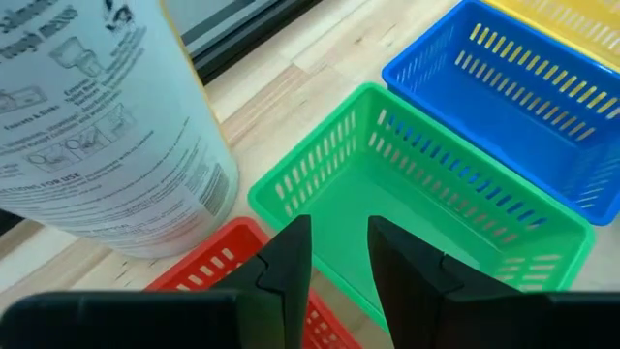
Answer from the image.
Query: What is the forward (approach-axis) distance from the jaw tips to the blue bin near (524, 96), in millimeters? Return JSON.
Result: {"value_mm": 163}
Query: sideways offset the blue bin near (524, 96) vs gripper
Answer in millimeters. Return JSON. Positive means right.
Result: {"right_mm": 161}
